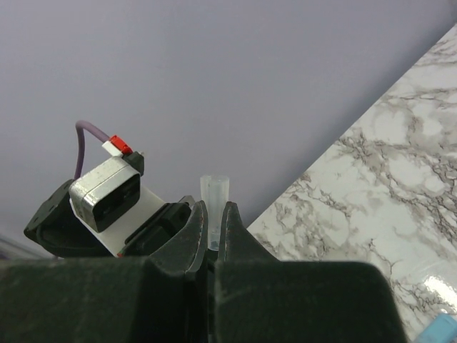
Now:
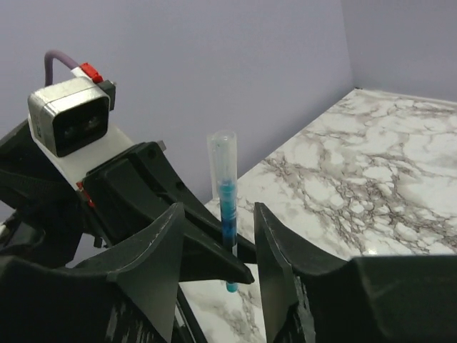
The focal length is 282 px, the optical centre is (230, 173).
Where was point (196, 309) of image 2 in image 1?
hidden
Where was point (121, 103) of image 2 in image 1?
[174, 113]
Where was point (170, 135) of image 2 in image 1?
[228, 134]
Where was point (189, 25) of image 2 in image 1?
[225, 13]
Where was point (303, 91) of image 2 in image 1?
[379, 48]
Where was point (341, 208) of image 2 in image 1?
[441, 194]
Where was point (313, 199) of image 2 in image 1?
[402, 185]
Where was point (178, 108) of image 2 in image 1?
[231, 105]
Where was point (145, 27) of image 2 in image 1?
[180, 31]
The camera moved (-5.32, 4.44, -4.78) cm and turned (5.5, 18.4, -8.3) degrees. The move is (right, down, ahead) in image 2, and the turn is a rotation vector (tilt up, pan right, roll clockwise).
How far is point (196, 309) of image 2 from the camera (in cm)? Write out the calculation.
Same point in image 1: hidden, so can't triangulate
Depth by eye ≈ 51.4 cm
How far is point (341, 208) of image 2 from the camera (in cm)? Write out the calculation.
Same point in image 1: (441, 194)
Lens distortion: small
With the camera's turn undone = (441, 194) rotated by (-5.5, -18.4, 8.3) degrees = (320, 236)
Disparity in y = 236 - 208 = 28 px
Pixels from centre = 236 - 173 = 63 px
Depth = (focal length × move down - pixels from centre × move ahead) / disparity = (282 × 4.44 - 63 × (-4.78)) / 28 = (1252.08 - (-301.14)) / 28 = 1553.22 / 28 = 55.5 cm
